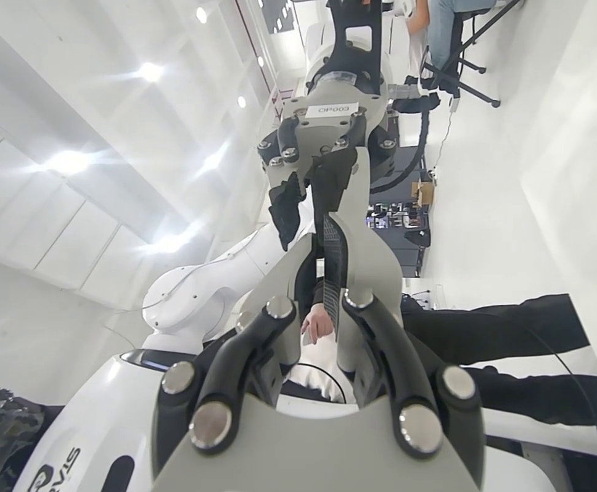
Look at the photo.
Q: Estimate depth: the spot at pixel (x=65, y=85).
A: Looks like 2.70m.
Q: Q: distance between the spot at pixel (x=539, y=23) and the spot at pixel (x=65, y=85)?
A: Best guess: 3.76m.
Q: I'd like the distance from the camera to the spot at pixel (x=26, y=250).
A: Roughly 2.61m.
Q: The spot at pixel (x=219, y=213) is how far from the camera?
A: I'd estimate 4.42m.
